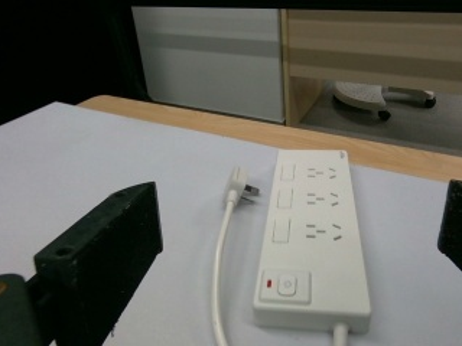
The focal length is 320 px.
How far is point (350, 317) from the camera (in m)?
0.221
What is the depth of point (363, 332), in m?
0.228
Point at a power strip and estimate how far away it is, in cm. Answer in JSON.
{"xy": [312, 287], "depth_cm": 23.6}
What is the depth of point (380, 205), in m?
0.339
